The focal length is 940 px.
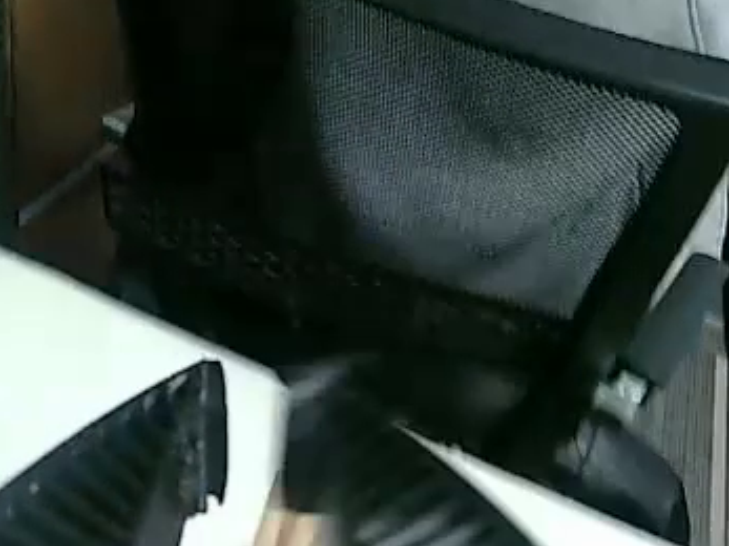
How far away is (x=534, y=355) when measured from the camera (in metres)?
0.721

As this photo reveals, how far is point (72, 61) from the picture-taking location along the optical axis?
1.194 m

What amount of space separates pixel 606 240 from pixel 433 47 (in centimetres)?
16.7

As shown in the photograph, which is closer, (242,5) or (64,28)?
(242,5)

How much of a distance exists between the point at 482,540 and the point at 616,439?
2.500 ft

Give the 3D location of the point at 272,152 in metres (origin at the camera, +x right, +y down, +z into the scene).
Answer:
(-0.067, -0.088, 0.683)

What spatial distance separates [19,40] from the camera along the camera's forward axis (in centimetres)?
109.5

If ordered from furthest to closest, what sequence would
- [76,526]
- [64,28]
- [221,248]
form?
1. [64,28]
2. [221,248]
3. [76,526]

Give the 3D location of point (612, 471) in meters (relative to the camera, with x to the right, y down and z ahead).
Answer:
(0.204, 0.164, 0.804)

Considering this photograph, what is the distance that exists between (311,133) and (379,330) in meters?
0.182

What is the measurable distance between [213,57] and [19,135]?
2.034 feet

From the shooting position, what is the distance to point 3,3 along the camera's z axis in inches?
42.74

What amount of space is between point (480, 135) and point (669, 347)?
0.274m

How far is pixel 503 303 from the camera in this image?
2.314ft

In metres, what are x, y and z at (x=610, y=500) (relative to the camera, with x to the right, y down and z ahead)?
(0.201, 0.187, 0.802)

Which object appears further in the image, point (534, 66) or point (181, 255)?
point (181, 255)

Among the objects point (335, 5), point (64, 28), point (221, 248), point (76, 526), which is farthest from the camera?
point (64, 28)

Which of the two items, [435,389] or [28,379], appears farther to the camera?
[435,389]

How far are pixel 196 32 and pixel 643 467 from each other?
512mm

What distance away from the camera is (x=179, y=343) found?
1.620 feet

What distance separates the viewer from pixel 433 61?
56.6 cm

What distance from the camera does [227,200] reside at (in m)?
0.752

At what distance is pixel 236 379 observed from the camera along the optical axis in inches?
18.96
